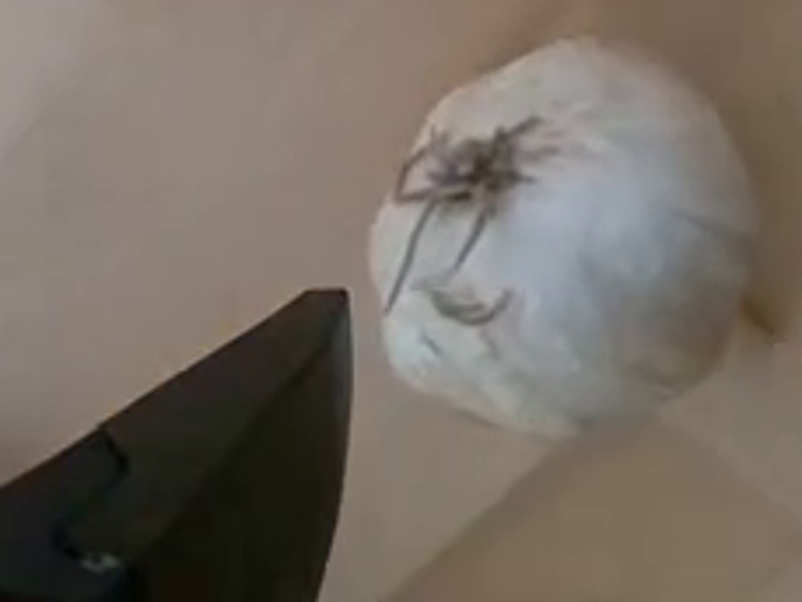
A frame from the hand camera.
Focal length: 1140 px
Operator: What's the grasp width for the white garlic bulb?
Robot: 4.0 cm wide.
